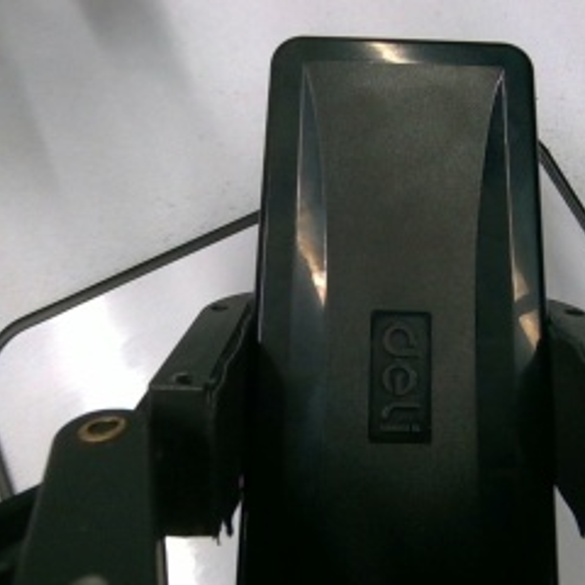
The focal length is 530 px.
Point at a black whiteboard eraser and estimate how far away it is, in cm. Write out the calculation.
Location: (393, 303)
Opposite edges: (259, 310), (542, 310)
Span in pixels = 542 - 259 = 283 px
Real span ≈ 4.2 cm
Depth = focal length × real span / span in pixels = 530 × 4.2 / 283 = 7.9 cm
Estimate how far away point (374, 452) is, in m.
0.073
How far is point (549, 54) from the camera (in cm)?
15.8
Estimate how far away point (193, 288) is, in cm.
13.8
